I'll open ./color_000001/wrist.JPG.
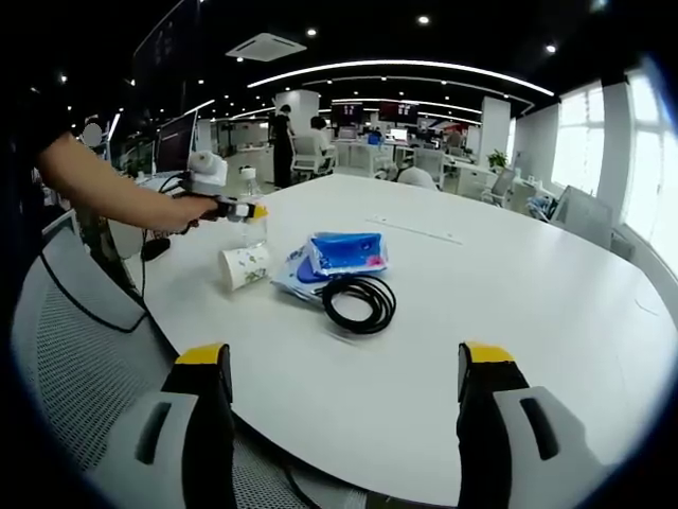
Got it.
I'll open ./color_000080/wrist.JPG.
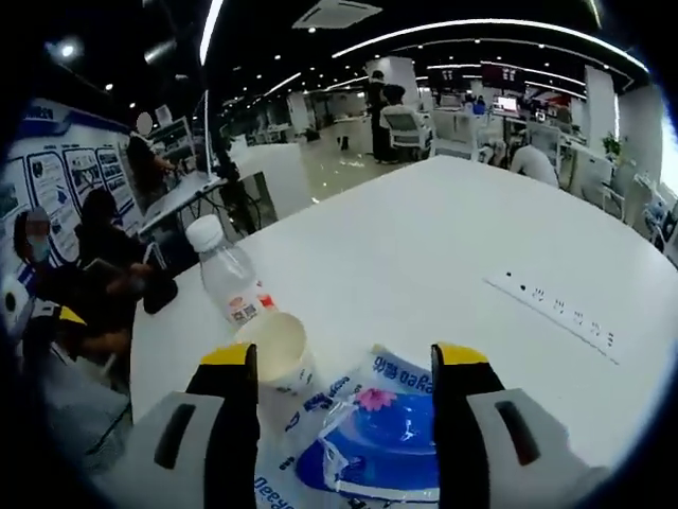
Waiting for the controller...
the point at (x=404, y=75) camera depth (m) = 3.943
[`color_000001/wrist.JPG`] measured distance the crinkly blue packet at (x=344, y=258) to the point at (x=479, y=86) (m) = 5.462
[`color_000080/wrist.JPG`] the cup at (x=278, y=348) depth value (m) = 0.170
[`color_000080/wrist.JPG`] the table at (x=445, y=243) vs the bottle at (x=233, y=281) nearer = bottle
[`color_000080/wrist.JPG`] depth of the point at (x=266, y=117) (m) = 4.489
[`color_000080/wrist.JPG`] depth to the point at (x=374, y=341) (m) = 0.246
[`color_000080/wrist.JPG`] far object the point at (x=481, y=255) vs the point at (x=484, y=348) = point at (x=481, y=255)
